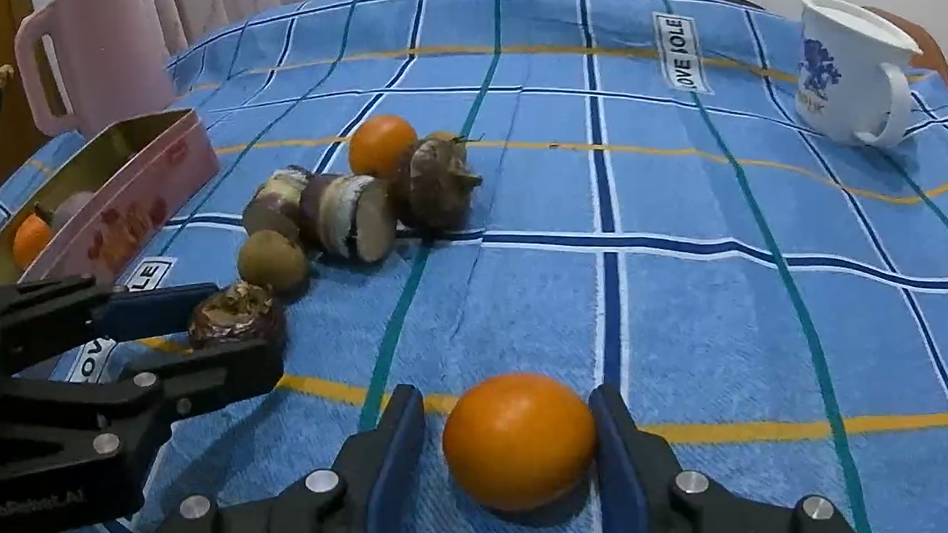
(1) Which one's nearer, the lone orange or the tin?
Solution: The lone orange.
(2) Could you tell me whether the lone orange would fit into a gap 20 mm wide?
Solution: No.
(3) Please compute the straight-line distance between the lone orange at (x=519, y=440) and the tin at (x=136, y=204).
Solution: Around 251 mm.
